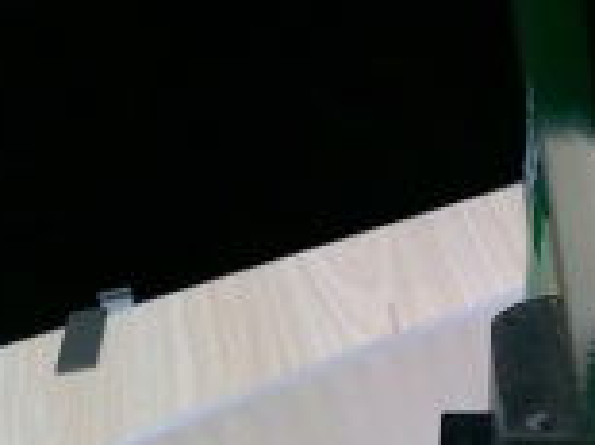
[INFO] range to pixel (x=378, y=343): 12.3in.
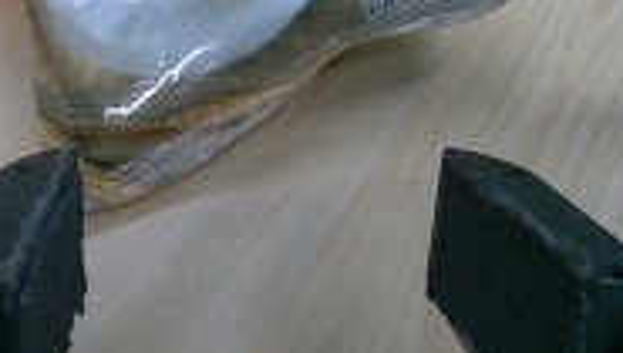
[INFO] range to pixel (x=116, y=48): 7.5in.
